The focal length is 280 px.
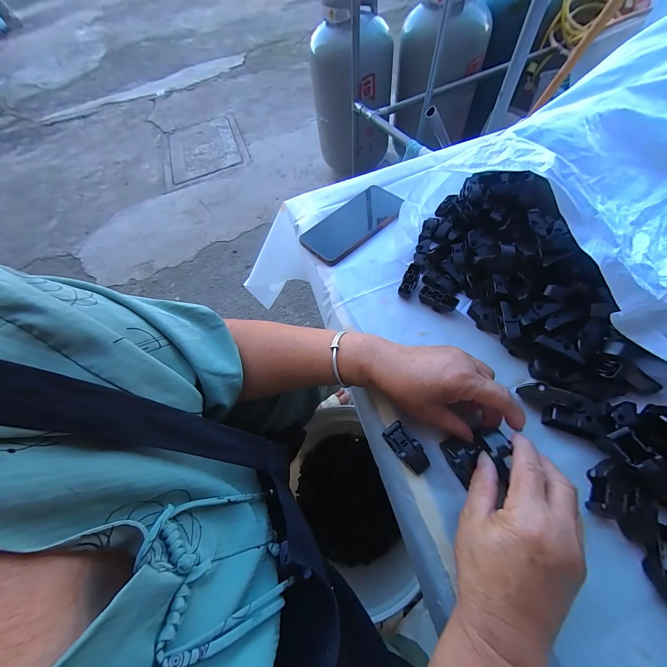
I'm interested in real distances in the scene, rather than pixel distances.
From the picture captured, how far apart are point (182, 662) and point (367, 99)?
4.678 feet

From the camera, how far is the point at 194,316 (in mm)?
293

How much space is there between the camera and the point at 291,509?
0.286 meters

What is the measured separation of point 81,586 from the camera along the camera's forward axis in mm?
157

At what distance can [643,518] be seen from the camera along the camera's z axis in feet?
0.738

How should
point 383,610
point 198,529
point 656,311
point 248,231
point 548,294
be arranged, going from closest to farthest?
point 198,529, point 656,311, point 548,294, point 383,610, point 248,231

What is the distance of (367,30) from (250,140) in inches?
35.81

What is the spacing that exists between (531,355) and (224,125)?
216.4 cm

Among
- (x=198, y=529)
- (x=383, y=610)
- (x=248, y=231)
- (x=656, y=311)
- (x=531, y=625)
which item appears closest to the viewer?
(x=531, y=625)

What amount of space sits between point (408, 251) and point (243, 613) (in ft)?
1.378

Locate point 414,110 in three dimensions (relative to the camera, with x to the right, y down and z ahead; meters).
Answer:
(0.281, -0.779, 0.988)

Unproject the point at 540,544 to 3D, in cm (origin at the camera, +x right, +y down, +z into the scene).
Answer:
(13.1, 13.3, 17.9)

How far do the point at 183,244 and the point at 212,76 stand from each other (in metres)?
1.678

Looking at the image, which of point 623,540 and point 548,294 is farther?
point 548,294

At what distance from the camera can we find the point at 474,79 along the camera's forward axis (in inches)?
39.94

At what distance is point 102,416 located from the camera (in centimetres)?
17.3

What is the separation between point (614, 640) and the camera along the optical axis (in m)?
0.208

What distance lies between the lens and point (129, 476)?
180 millimetres

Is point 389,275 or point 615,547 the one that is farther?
point 389,275

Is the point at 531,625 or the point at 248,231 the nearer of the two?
the point at 531,625

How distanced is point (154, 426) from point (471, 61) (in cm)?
141.1

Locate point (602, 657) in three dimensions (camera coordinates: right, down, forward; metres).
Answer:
(0.193, 0.232, 0.203)

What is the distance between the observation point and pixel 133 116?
1.971 m
